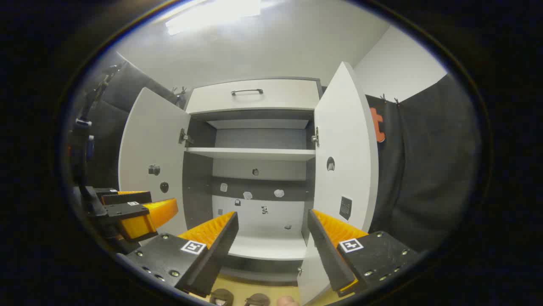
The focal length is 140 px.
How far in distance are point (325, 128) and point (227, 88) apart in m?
0.396

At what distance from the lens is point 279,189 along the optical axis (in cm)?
67.7

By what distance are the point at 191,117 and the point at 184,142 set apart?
0.121 meters

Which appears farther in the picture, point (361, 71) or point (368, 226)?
point (361, 71)

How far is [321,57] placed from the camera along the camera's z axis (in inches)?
53.37

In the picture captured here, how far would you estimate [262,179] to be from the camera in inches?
27.20

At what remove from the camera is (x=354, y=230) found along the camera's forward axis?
86 mm

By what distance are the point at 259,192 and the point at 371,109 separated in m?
0.961

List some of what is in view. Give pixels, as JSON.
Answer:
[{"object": "shoes", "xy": [258, 299]}]

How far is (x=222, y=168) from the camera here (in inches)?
28.02

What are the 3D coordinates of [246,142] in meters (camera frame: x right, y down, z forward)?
(-0.136, -0.081, 0.712)

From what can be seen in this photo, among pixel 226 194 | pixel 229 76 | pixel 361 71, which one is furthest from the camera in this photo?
pixel 229 76

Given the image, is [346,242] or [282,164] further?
[282,164]

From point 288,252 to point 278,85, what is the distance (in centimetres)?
74.7

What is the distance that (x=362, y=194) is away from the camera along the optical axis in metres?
0.150

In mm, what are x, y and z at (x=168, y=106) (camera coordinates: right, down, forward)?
(-331, -180, 313)

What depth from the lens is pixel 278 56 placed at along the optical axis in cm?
141.1

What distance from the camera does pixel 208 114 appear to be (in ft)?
1.494
